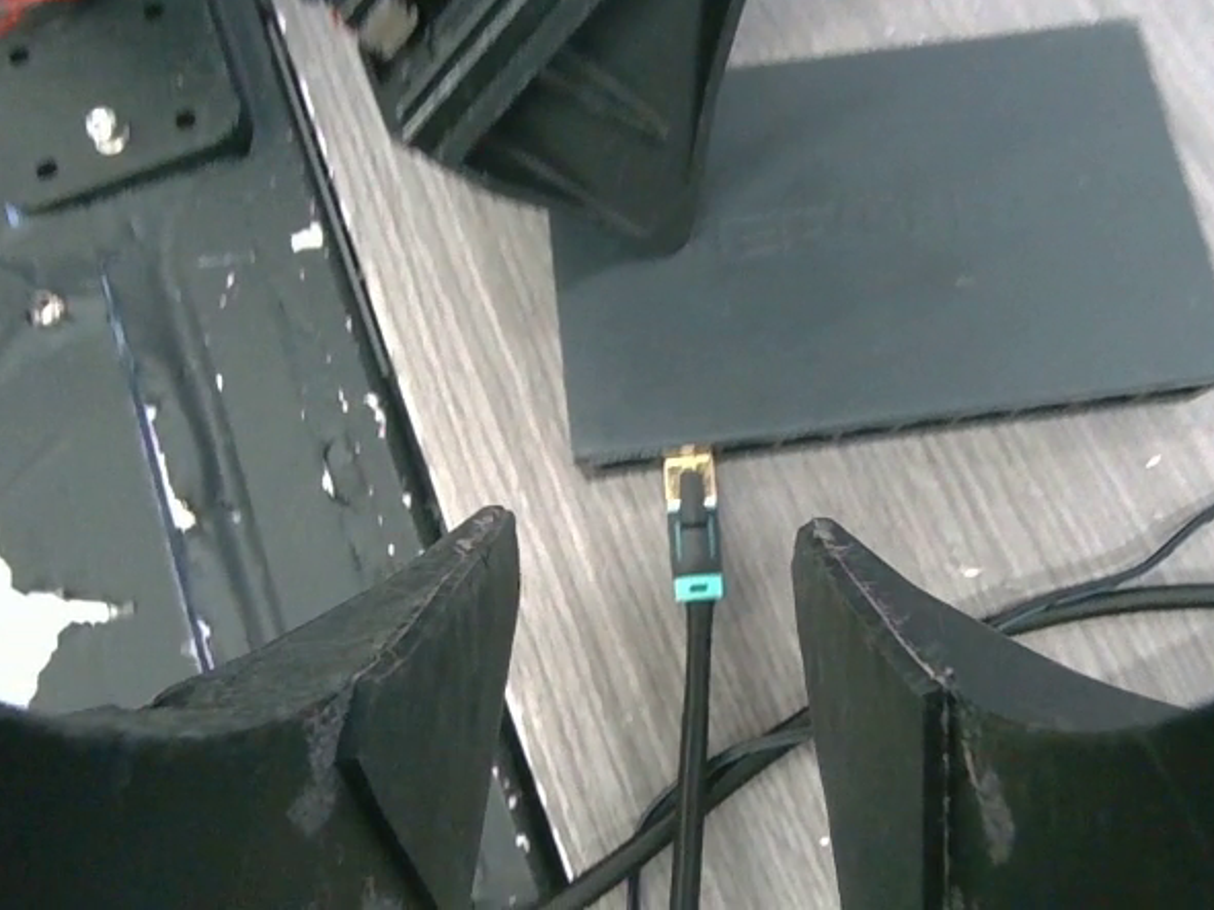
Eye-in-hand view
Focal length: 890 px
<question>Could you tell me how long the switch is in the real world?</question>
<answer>About 6.1 in.</answer>
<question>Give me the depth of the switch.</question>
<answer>About 8.5 in.</answer>
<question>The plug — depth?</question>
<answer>About 8.2 in.</answer>
